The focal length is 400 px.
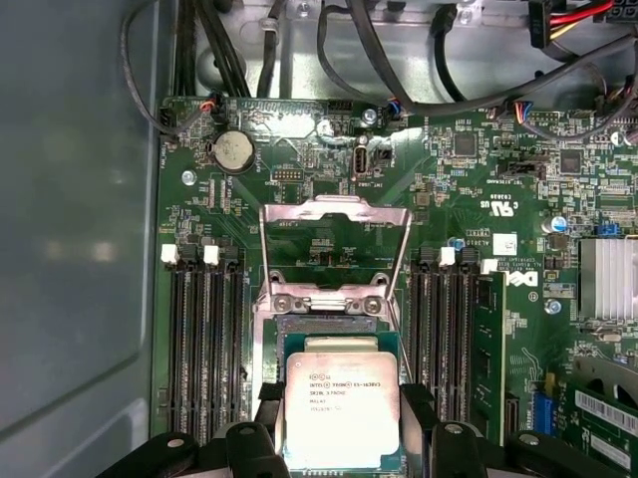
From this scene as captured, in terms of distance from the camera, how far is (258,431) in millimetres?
106

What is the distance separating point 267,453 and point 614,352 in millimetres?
208

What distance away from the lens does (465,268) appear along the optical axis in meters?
0.20

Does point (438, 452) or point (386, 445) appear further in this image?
point (386, 445)

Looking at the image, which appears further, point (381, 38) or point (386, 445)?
point (381, 38)

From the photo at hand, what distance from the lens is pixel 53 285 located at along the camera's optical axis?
12.9 centimetres

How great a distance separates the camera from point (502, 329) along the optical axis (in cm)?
17.6

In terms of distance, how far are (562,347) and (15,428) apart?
239mm

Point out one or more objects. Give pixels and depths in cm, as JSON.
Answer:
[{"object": "flat square silver-topped cpu", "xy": [343, 407], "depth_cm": 14.5}]

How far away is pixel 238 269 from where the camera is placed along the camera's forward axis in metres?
0.20

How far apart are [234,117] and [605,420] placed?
0.728 ft

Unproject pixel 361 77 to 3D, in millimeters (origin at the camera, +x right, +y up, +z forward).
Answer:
(24, 96, 225)

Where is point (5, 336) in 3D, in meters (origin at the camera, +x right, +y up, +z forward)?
(-0.087, -0.026, 0.109)

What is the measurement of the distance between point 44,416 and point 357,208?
0.421 ft

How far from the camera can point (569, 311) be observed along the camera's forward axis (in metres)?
0.21

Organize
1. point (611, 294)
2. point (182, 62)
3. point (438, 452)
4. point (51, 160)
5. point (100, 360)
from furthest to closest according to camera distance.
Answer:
1. point (182, 62)
2. point (611, 294)
3. point (100, 360)
4. point (51, 160)
5. point (438, 452)

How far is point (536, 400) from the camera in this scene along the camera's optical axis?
205mm

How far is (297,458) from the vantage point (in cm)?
14.1
